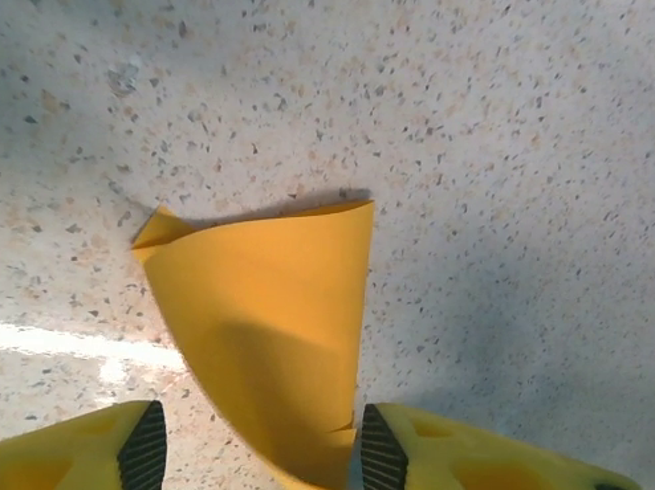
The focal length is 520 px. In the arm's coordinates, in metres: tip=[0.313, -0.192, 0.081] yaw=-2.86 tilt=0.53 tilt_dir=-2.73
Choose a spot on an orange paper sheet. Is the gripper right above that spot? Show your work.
Orange paper sheet: at (260, 298)
Going straight down, the gripper lands at: (141, 272)
Gap right in the picture ≈ 0.038 m
Gap up in the picture ≈ -0.019 m
Picture right, in the arm's axes = (cos(yaw), sin(yaw)) = (cos(-2.86), sin(-2.86)) = (-0.961, -0.278)
Picture up, in the arm's axes = (-sin(yaw), cos(yaw)) = (0.278, -0.961)
Move = gap right * picture right + gap up * picture up = 0.038 * (-0.961, -0.278) + (-0.019) * (0.278, -0.961) = (-0.042, 0.008) m
New position = tip + move = (0.313, -0.192) + (-0.042, 0.008) = (0.271, -0.184) m
Length of the move = sqrt((-0.042)^2 + 0.008^2) = 0.043 m
Lined up (within 0.02 m)? 0.043 >= 0.02, so no
